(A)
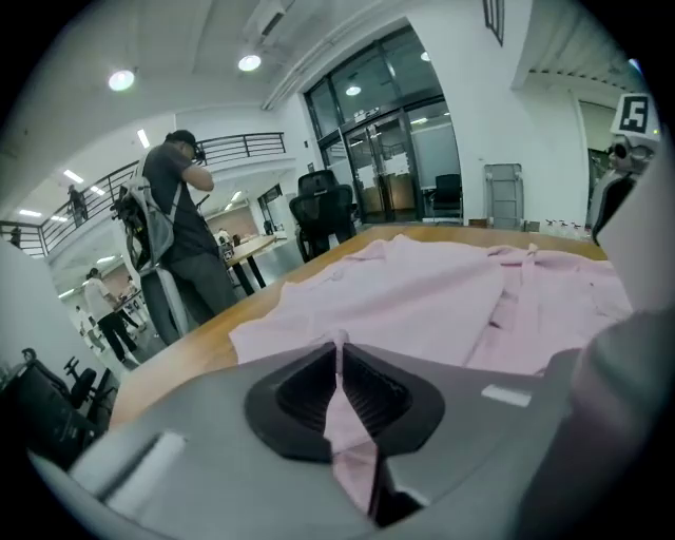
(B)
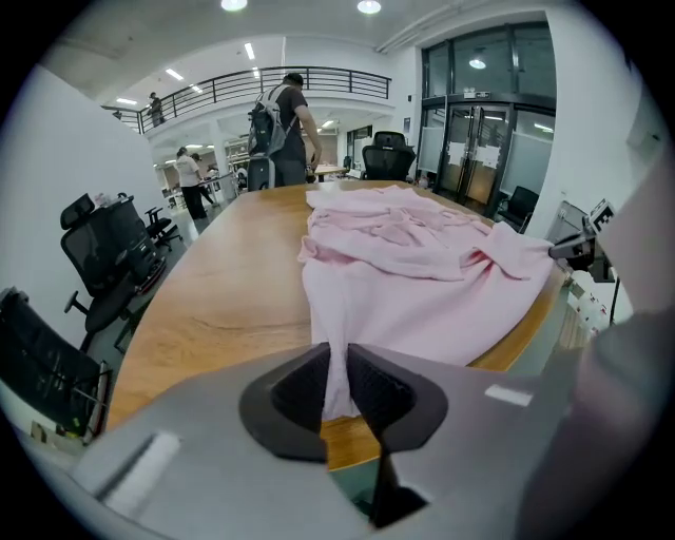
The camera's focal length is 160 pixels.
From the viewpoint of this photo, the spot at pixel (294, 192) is 0.67 m away.
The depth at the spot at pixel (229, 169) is 3.81 m.
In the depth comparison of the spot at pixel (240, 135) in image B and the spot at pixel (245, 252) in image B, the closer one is the spot at pixel (245, 252) in image B.
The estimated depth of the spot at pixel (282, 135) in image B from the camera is 0.96 m.
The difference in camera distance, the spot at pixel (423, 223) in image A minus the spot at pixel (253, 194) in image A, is -2.16 m.
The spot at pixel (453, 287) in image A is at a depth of 0.21 m.
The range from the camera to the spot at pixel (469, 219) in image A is 2.34 m.
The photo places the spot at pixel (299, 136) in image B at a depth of 1.07 m.
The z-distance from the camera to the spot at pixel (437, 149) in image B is 3.19 m.
